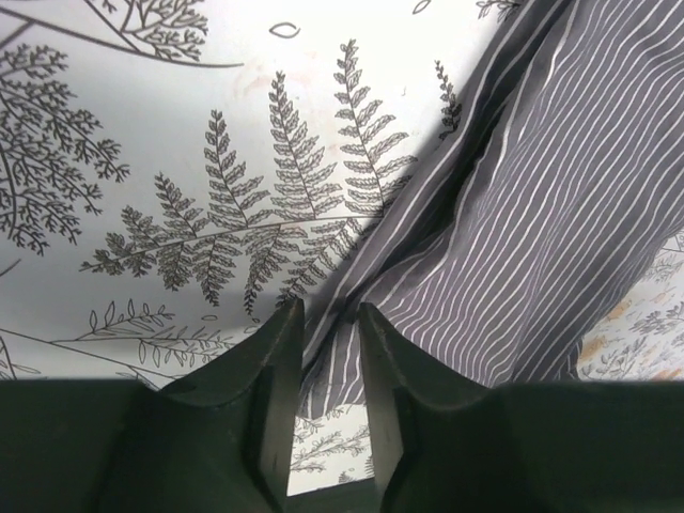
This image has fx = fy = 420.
> Could you estimate how far the spot at (350, 484) is from the camera? Give it in cm. Digits only.
26.9
> Tell me the distance between the spot at (246, 75) and the spot at (400, 52). Give it in cm. Digits only.
4.2
> Range to the spot at (39, 321)? Give it in cm. Digits only.
11.3
> Tell me whether the spot at (246, 75) is closer to the camera than the spot at (652, 122). Answer yes or no.
yes
> The spot at (350, 484) to the spot at (39, 321), how far? Give it in cm. Digits only.
22.1
> How much distance separates the camera from the spot at (400, 52)? Give it in cm. Digits only.
11.0
> Tell me the distance from the camera to the spot at (59, 265). Give it in cm. Digits only.
10.7
